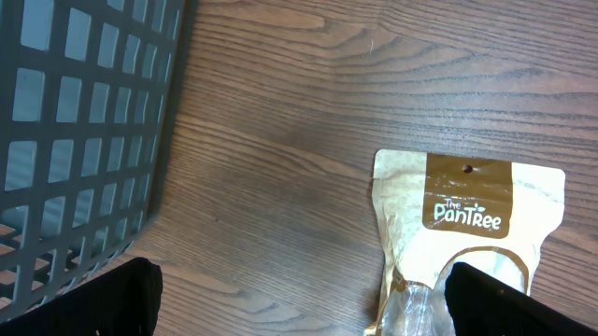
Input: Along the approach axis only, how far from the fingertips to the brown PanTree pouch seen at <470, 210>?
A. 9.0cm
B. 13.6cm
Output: B. 13.6cm
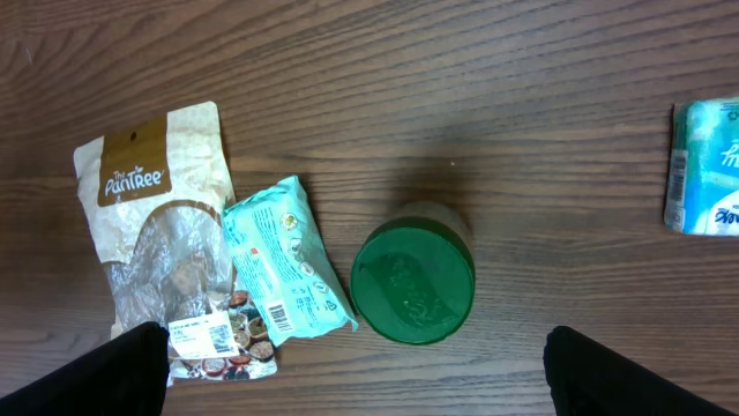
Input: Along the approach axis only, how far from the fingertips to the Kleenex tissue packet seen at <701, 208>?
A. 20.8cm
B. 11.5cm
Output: B. 11.5cm
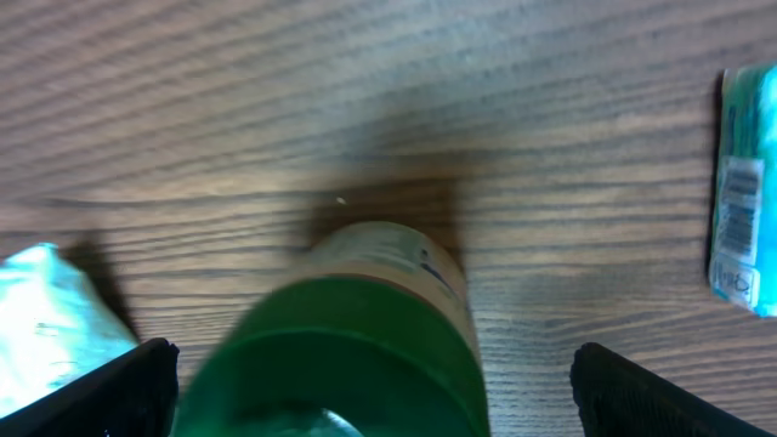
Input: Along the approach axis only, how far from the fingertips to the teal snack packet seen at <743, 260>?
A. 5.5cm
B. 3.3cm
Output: B. 3.3cm
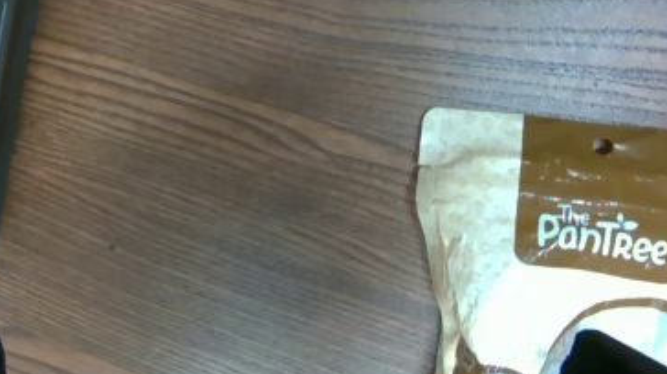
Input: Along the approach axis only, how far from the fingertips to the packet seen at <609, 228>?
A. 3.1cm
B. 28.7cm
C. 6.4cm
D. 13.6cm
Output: D. 13.6cm
